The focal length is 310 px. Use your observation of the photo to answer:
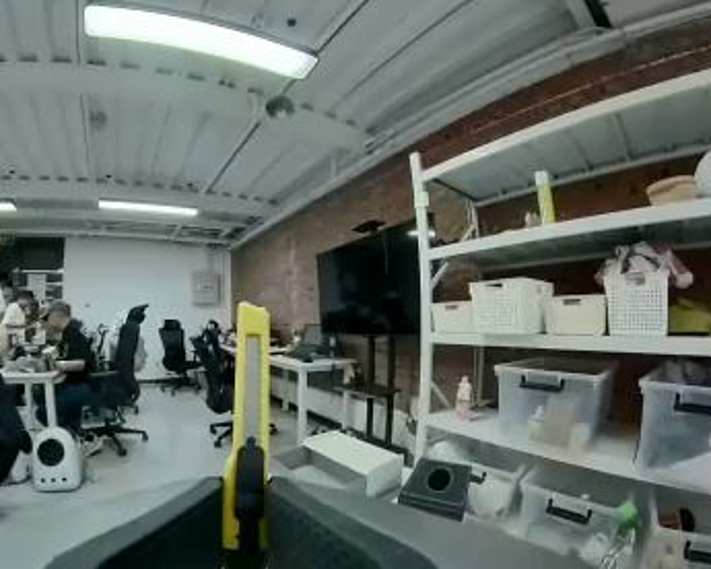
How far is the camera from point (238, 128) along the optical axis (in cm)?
269.3

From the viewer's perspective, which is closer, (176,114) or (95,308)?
(176,114)

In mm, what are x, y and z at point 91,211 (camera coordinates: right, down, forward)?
(-3612, -1221, 3392)

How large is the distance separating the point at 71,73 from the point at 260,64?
1355 mm

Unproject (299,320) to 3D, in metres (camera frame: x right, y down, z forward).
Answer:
(-0.667, 0.436, 3.783)

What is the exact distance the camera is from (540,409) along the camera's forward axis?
1.15 metres

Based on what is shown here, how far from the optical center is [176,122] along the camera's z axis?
7.851ft

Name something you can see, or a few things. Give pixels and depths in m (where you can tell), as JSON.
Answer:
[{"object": "box", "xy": [355, 456], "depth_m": 0.744}, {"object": "yellow utility knife", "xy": [244, 425]}]

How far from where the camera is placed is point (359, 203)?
3099 mm

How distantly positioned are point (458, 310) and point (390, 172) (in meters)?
1.69

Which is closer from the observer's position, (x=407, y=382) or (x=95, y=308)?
(x=407, y=382)

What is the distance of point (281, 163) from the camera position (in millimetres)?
3489

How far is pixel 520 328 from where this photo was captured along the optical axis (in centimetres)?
123.5

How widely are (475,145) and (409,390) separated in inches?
74.11

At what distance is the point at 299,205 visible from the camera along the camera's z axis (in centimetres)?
378.7

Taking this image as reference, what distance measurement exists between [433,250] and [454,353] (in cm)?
93.3

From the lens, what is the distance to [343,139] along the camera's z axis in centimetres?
284.1

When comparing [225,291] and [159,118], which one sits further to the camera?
[225,291]
